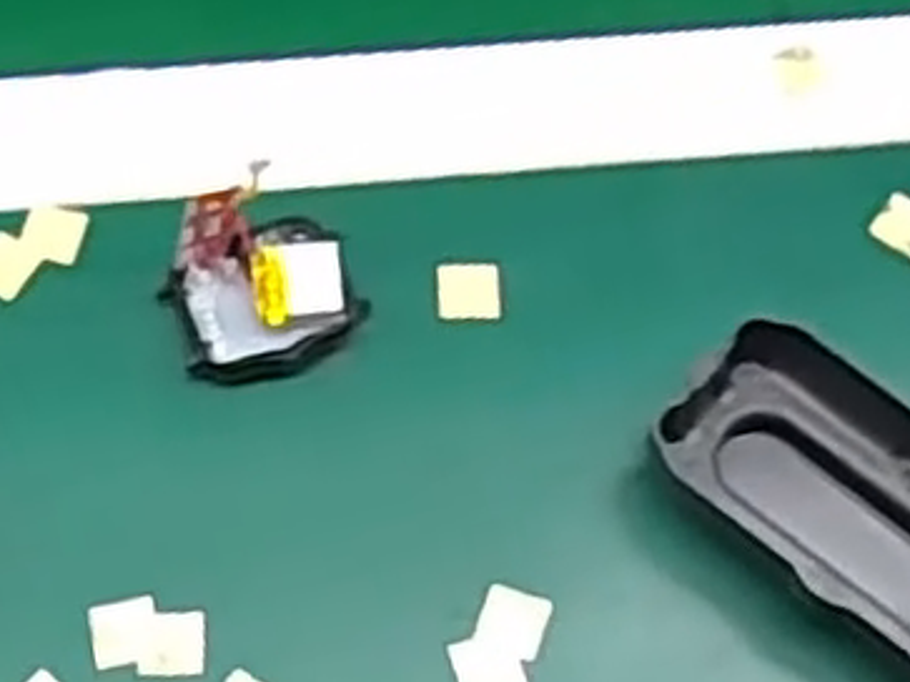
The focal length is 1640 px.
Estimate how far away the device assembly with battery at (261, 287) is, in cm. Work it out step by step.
Opposite edges: (221, 189), (291, 375)
Physical size ≈ 5.0 cm
Size in pixels = √((291 − 221)² + (375 − 189)²) = 199 px
Distance from the camera = focal length × physical size / size in pixels = 1640 × 5.0 / 199 = 41.2 cm
